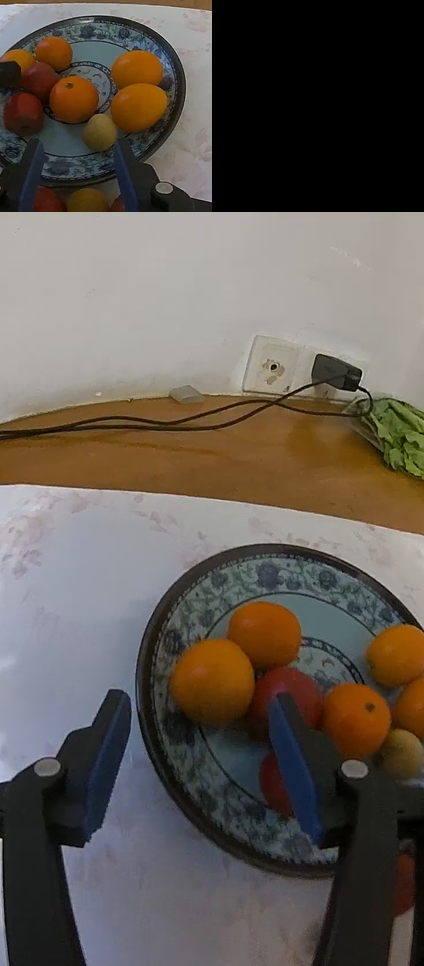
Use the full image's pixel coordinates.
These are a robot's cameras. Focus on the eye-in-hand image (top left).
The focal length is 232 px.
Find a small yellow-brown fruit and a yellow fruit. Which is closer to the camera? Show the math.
Small yellow-brown fruit: pixel (99, 132), depth ≈ 14.6 cm
Yellow fruit: pixel (87, 208), depth ≈ 11.7 cm
Comparison: 11.7 < 14.6
Answer: yellow fruit
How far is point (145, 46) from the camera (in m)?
0.207
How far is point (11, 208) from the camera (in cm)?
7.1
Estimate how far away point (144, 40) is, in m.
0.209
